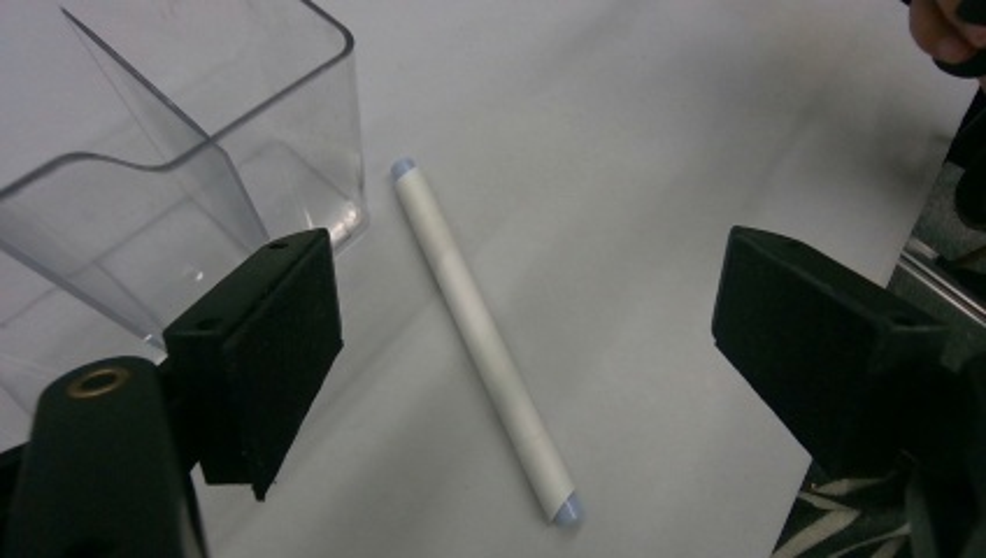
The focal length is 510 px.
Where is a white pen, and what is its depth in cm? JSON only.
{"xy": [536, 447], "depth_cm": 16.5}
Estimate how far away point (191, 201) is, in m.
0.112
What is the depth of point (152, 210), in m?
0.105
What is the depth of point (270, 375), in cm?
7.7
